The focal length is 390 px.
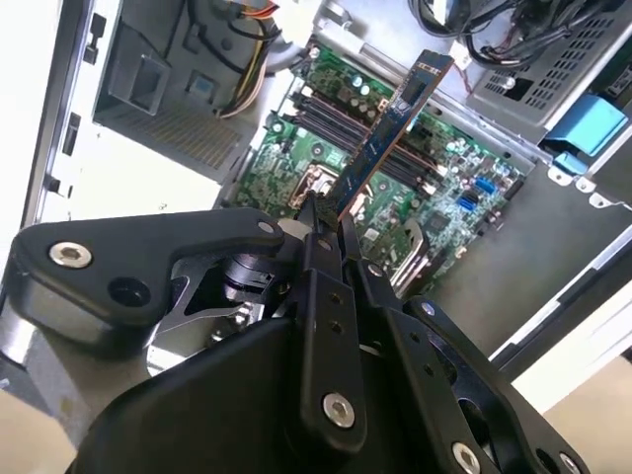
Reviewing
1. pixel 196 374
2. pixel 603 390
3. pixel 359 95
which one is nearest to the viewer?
pixel 196 374

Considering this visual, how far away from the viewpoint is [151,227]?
0.084 meters

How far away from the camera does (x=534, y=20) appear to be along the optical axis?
0.299 m

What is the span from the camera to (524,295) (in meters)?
0.323

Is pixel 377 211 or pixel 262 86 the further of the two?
pixel 377 211

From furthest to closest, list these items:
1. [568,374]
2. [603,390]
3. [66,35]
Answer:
[603,390], [568,374], [66,35]

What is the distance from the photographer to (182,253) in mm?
83

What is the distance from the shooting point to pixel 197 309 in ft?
0.326

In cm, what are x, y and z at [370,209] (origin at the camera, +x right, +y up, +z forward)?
(5.8, 2.7, 40.3)

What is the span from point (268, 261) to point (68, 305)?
0.173 feet

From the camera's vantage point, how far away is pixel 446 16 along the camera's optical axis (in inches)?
11.96

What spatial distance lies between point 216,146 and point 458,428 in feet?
0.860

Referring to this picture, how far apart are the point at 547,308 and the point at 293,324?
0.823 feet

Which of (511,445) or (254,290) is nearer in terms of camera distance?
(511,445)

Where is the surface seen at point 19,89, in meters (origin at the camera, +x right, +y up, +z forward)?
(-0.154, 0.077, 0.202)

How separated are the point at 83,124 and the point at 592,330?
60.9cm

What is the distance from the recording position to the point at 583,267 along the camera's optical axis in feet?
0.846

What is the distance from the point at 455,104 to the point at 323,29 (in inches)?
5.52

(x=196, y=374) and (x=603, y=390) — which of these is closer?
(x=196, y=374)

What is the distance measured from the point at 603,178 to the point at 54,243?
0.960 feet

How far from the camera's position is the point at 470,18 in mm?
308

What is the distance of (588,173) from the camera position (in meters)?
0.237

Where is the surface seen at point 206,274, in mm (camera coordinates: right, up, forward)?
(-29, -10, 103)
